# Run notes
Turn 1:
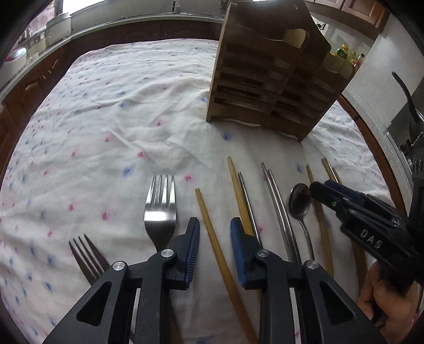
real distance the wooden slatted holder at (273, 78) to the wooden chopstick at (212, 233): 0.16 m
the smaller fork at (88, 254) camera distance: 0.09 m
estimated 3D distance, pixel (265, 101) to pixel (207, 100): 0.08 m
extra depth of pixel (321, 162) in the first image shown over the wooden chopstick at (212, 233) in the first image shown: 0.07 m
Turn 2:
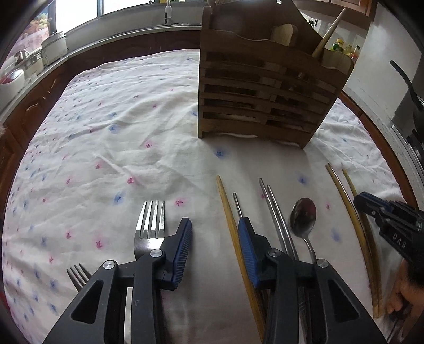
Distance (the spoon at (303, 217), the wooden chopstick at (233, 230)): 0.06 m
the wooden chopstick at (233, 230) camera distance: 0.13 m
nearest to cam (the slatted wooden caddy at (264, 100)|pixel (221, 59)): pixel (221, 59)
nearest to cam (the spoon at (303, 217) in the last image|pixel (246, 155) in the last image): the spoon at (303, 217) in the last image
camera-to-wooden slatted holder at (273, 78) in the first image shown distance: 0.13 m
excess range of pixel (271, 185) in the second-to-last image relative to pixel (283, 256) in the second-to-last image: 0.03 m
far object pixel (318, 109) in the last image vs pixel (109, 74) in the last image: pixel (109, 74) in the last image
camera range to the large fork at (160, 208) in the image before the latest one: 0.12 m
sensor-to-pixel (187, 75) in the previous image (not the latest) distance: 0.23 m
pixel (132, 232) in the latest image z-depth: 0.11 m
